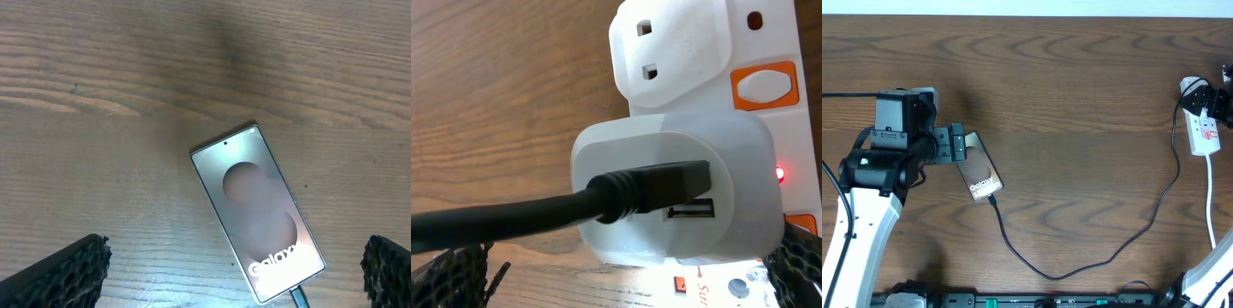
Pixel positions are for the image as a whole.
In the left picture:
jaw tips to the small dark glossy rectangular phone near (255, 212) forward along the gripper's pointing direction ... 5.9 in
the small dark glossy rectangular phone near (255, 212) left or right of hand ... right
